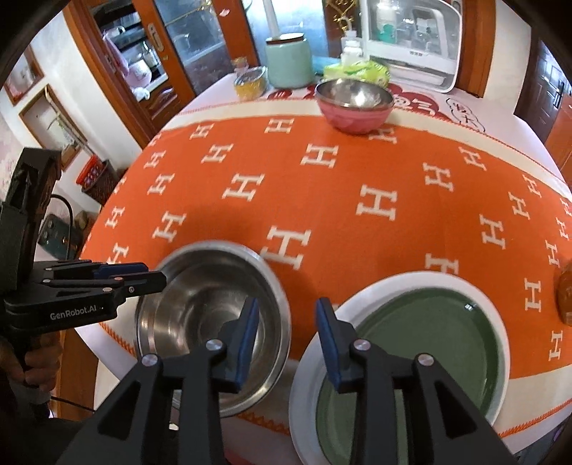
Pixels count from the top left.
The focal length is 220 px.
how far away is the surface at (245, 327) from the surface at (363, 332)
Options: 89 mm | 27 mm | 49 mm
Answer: 89 mm
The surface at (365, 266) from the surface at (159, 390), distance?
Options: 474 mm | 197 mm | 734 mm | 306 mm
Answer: 197 mm
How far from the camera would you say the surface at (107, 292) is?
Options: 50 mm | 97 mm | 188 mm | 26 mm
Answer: 97 mm
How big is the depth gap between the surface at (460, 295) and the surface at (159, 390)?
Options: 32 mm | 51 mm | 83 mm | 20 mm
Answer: 83 mm
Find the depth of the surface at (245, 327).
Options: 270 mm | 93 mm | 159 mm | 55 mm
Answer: 93 mm
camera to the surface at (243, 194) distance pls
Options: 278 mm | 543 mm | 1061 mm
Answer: 278 mm
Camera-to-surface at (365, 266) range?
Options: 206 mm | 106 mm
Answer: 206 mm
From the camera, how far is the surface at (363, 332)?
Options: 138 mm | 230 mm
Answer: 138 mm
